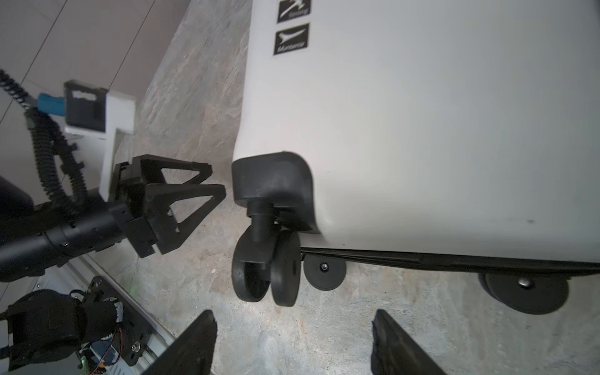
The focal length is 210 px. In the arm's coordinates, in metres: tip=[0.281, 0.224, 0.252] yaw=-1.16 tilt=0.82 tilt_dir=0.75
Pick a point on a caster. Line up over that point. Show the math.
Caster: pixel (536, 296)
Where the gripper would land: (338, 285)
Offset right in the image ≈ 0.198 m
Offset up in the image ≈ -0.006 m
Image right, in the arm's axes = (cos(yaw), sin(yaw)) = (cos(-1.16), sin(-1.16)) = (0.399, -0.917)
Image up, in the arm's axes = (-sin(yaw), cos(yaw)) = (0.917, 0.399)
Move = offset right × image right + offset up × image up = 0.198 × (0.399, -0.917) + (-0.006) × (0.917, 0.399) = (0.074, -0.184) m
Goal = tip + move = (0.281, 0.224) + (0.074, -0.184) = (0.355, 0.040) m
Distance to move = √(0.074² + (-0.184)²) = 0.198 m
Lined up to begin with (within 0.02 m)? 0.198 ≥ 0.02, so no
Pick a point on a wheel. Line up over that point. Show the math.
Wheel: pixel (286, 262)
Where the gripper would land: (338, 285)
Offset right in the image ≈ -0.019 m
Offset up in the image ≈ 0.025 m
Image right, in the arm's axes = (cos(yaw), sin(yaw)) = (cos(-1.16), sin(-1.16)) = (0.399, -0.917)
Image up, in the arm's axes = (-sin(yaw), cos(yaw)) = (0.917, 0.399)
Move = offset right × image right + offset up × image up = -0.019 × (0.399, -0.917) + 0.025 × (0.917, 0.399) = (0.015, 0.027) m
Goal = tip + move = (0.281, 0.224) + (0.015, 0.027) = (0.296, 0.251) m
Distance to move = √(0.015² + 0.027²) = 0.031 m
Lined up to begin with (within 0.02 m)? 0.031 ≥ 0.02, so no
